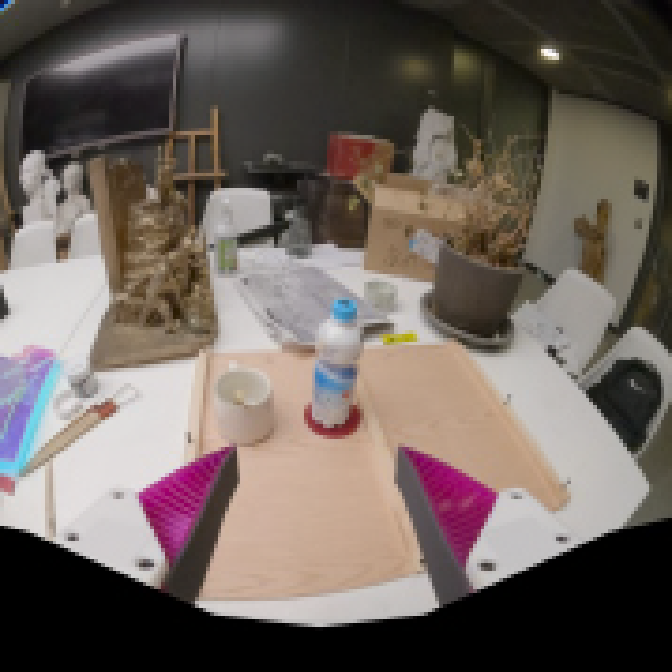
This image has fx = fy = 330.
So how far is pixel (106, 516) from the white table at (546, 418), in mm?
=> Just about 720 millimetres.
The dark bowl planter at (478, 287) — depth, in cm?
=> Roughly 68.4 centimetres.
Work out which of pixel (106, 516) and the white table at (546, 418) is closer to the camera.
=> The closer one is pixel (106, 516).
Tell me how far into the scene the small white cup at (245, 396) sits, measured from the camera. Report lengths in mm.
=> It's 508 millimetres away.
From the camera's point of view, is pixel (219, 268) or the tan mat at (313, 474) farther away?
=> Pixel (219, 268) is the more distant one.
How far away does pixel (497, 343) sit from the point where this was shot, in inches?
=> That's 28.2 inches.
